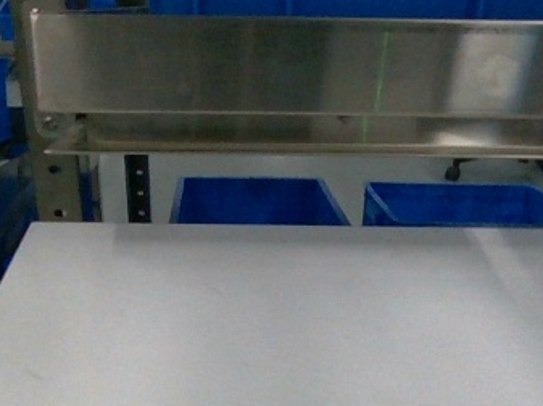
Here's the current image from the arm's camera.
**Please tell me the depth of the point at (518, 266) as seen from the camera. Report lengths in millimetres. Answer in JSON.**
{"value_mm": 545}

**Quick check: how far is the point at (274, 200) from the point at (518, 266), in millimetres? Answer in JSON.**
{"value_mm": 986}

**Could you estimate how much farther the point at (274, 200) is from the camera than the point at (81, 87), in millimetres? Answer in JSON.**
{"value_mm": 1038}

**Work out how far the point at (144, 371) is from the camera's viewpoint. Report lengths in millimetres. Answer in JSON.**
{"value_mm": 399}

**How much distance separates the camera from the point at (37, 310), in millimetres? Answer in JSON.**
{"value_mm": 450}

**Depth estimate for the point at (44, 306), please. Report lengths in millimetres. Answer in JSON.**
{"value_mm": 455}

